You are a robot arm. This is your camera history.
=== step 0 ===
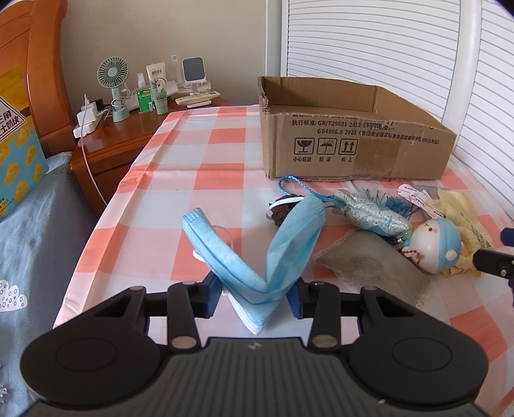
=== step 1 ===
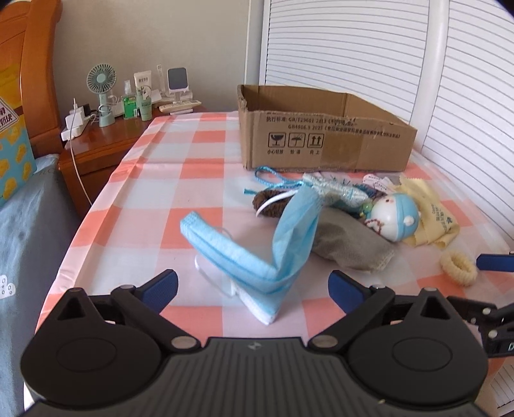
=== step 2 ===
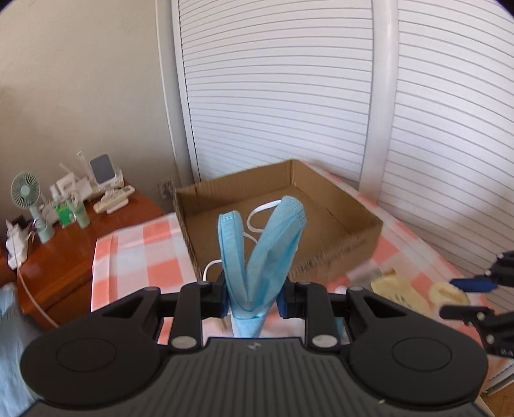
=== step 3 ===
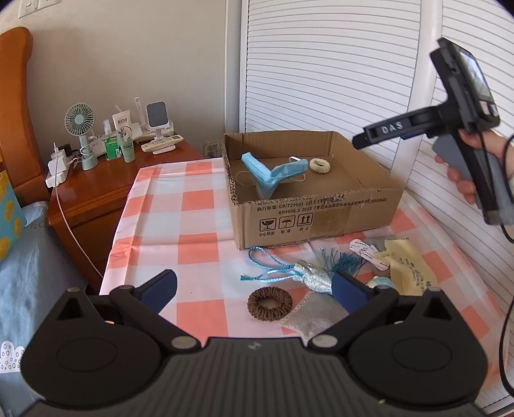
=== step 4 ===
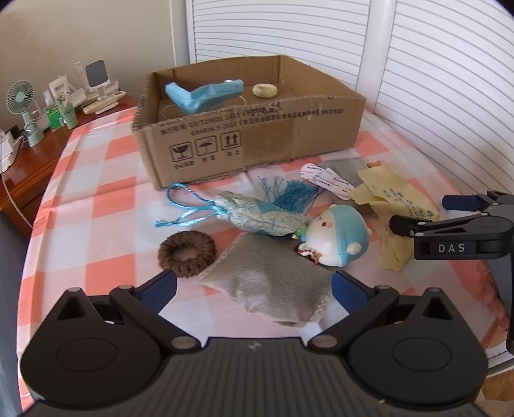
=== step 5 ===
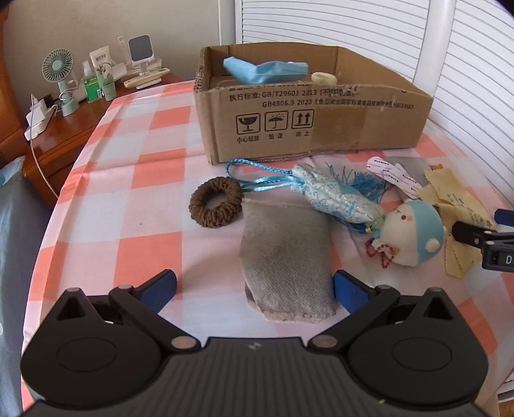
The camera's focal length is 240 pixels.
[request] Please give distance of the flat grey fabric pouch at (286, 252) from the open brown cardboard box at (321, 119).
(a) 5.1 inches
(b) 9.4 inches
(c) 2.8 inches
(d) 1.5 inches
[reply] (a) 5.1 inches
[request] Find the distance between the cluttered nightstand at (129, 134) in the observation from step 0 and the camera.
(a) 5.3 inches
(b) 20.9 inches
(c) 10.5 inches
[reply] (b) 20.9 inches
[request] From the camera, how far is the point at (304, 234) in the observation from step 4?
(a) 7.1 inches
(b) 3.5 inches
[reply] (a) 7.1 inches
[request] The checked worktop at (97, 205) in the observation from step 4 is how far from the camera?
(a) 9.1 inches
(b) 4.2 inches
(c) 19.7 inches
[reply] (a) 9.1 inches
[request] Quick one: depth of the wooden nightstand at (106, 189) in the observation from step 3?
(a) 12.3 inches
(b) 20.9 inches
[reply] (b) 20.9 inches
